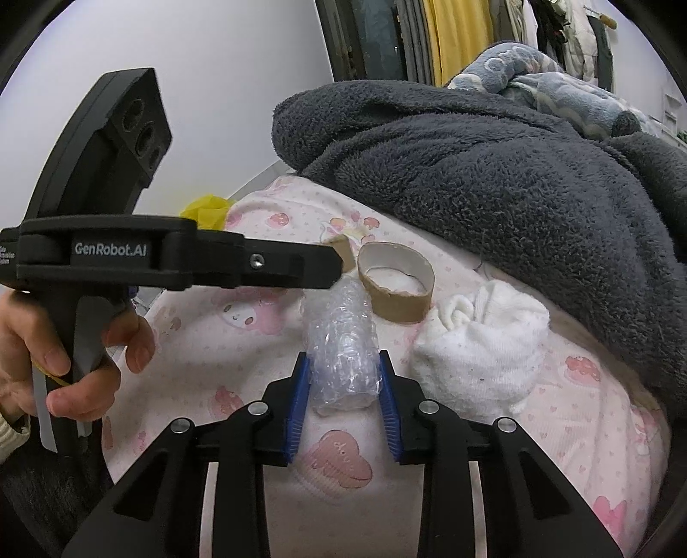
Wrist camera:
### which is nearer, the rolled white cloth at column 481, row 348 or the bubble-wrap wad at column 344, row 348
The rolled white cloth.

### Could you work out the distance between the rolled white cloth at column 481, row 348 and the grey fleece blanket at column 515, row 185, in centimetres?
11.4 centimetres.

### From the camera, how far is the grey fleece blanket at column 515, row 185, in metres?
0.132 metres.

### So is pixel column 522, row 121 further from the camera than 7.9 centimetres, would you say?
Yes.

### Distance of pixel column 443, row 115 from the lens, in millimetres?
207 millimetres.

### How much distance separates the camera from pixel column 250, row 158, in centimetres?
131.9 centimetres.

